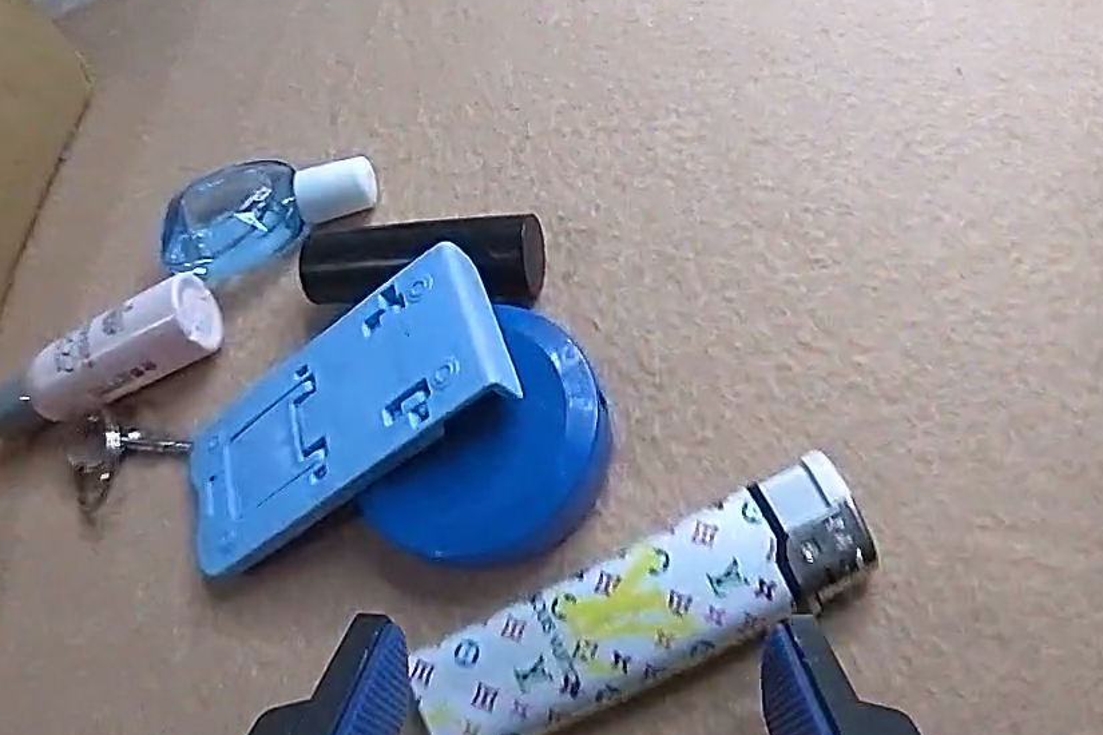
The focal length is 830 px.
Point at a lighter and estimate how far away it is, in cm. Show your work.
Pixel: (781, 544)
Endpoints: (426, 727), (856, 509)
Size in the image = √((856 − 426)² + (727 − 509)²) = 482 px
Physical size ≈ 8.1 cm
Depth = focal length × physical size ÷ size in the image = 830 × 8.1 ÷ 482 = 13.9 cm
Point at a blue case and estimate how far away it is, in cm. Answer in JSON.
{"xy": [373, 388], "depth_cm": 14.9}
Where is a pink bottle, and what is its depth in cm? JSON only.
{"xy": [165, 328], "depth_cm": 16.8}
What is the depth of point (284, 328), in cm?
18.3
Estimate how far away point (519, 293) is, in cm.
16.7
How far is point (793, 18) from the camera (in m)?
0.19
